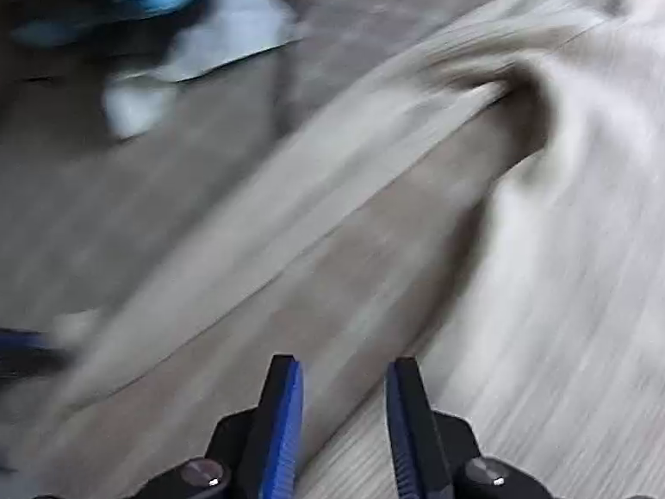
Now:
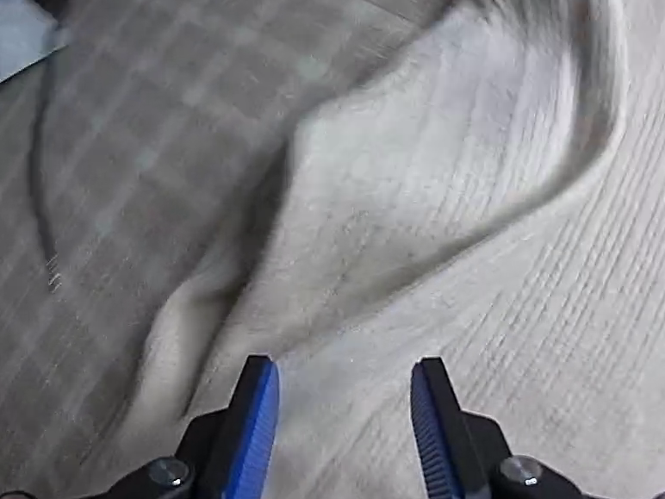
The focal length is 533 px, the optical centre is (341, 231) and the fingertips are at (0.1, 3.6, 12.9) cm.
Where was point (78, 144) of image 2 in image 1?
[338, 109]
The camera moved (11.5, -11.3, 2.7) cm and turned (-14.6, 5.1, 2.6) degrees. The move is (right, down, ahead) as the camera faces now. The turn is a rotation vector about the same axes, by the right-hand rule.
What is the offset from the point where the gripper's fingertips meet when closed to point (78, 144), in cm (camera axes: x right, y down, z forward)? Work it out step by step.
Same point in image 1: (338, 109)
Lens distortion: too large to triangulate
Estimated depth ≈ 28.3 cm
Right of the camera ≈ -15.4 cm
Down from the camera ≈ -5.1 cm
From the fingertips = (right, down, depth) - fingertips = (-15.4, -5.1, 28.3) - (0.1, 3.6, 12.9) = (-15.5, -8.7, 15.4) cm
Is that point where the fingertips would close? no
